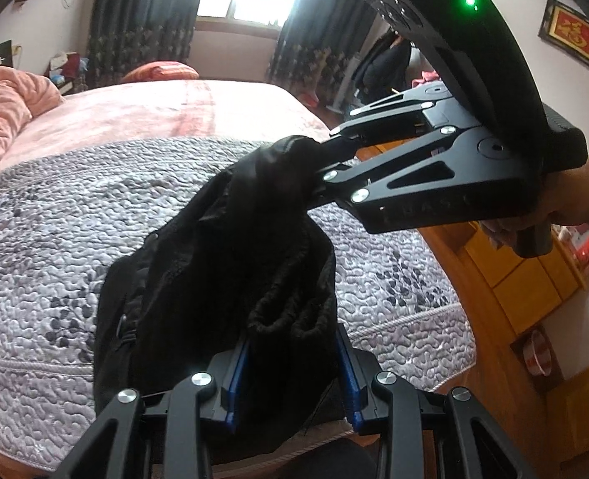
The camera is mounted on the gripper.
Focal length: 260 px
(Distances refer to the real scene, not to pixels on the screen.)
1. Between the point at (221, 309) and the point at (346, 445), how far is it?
1.0 feet or so.
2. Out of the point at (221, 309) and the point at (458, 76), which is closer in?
The point at (458, 76) is the nearer one.
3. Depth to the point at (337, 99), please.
About 10.3 feet from the camera.
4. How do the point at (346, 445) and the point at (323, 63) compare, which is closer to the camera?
That would be the point at (346, 445).
